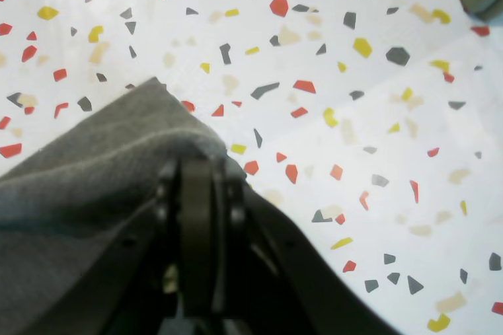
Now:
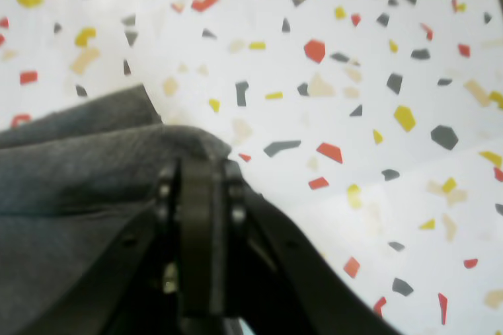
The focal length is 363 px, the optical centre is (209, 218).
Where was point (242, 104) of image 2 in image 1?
[227, 62]
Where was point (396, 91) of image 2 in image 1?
[352, 26]
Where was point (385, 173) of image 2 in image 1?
[352, 94]
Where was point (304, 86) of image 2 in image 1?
[275, 37]
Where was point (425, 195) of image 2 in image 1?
[388, 106]
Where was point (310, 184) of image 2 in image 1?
[293, 114]
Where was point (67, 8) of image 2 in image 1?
[77, 14]
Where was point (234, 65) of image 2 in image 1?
[216, 32]
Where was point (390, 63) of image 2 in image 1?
[343, 4]
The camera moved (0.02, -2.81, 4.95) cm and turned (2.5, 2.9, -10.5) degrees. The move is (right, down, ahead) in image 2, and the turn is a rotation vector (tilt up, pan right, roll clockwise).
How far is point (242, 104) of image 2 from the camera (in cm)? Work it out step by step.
In image 1: (227, 62)
Lens distortion: small
With the camera's turn undone = (227, 62) rotated by (-2.5, -2.9, 10.5) degrees = (235, 85)
Shift in y = 85 - 104 = -19 px
Pixels from centre = 85 - 218 = -133 px
Depth = (focal length * move down - pixels from centre * move ahead) / shift = (363 * (-2.81) - (-133) * 4.95) / (-19) = (-1020.03 - (-658.35)) / (-19) = -361.68 / (-19) = 19.0 cm
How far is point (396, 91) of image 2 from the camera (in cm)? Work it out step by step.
In image 1: (352, 26)
Lens distortion: small
With the camera's turn undone = (352, 26) rotated by (-2.5, -2.9, 10.5) degrees = (358, 76)
Shift in x = 358 - 396 = -38 px
Pixels from centre = 358 - 209 = 149 px
Depth = (focal length * move right - pixels from centre * move ahead) / shift = (363 * 0.02 - 149 * 4.95) / (-38) = (7.26 - 737.55) / (-38) = -730.29 / (-38) = 19.2 cm
